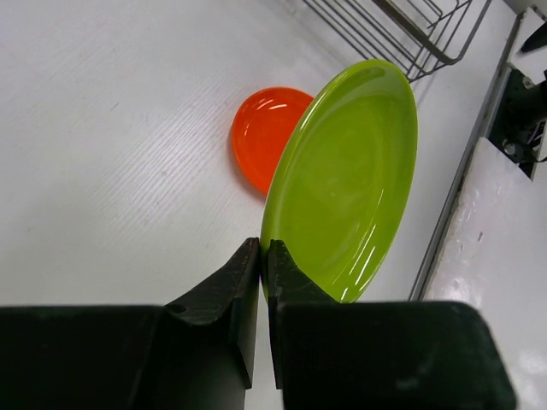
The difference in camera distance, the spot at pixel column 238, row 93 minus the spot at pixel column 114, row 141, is 2.6 inches.
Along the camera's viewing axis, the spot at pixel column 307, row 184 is 6.7 inches out.
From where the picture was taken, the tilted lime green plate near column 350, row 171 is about 7.8 inches away.
